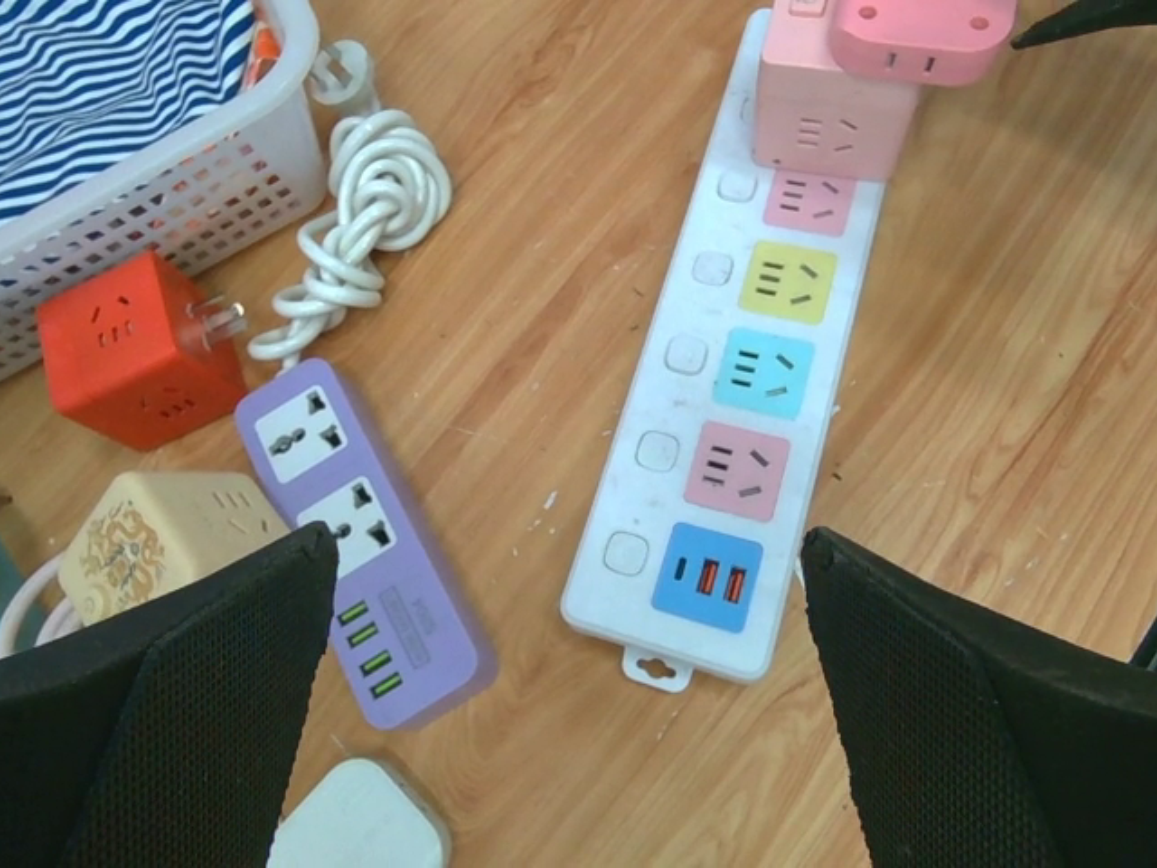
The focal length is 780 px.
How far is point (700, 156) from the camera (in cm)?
38.2
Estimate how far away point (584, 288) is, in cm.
36.8
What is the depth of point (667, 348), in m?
0.316
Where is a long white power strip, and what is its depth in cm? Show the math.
Pixel: (696, 523)
Edge pixels: (650, 329), (834, 388)
Span in pixels = √((834 - 650)² + (388 - 329)²) = 193 px
Physical span ≈ 7.6 cm
Distance from the camera = focal length · physical span / span in pixels = 780 · 7.6 / 193 = 30.7 cm
